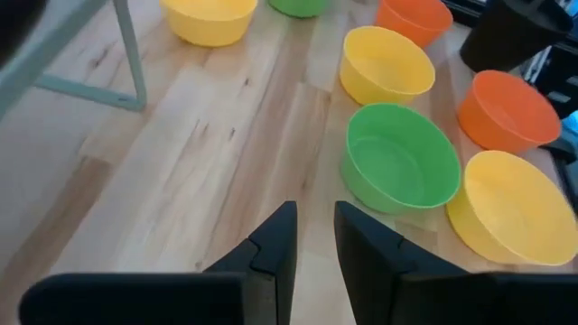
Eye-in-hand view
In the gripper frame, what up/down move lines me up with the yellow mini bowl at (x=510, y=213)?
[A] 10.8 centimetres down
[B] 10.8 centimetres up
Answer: [A]
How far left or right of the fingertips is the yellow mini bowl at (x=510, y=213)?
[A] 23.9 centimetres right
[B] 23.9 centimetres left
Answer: [A]
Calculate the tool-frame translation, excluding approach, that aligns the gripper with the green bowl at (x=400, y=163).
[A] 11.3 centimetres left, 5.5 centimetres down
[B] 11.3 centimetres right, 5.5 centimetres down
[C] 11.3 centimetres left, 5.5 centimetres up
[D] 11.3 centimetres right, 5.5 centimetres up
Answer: [B]
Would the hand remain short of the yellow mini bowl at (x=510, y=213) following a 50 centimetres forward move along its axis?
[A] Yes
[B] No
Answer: [B]
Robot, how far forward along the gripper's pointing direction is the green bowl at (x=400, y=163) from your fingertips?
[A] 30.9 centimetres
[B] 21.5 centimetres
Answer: [B]
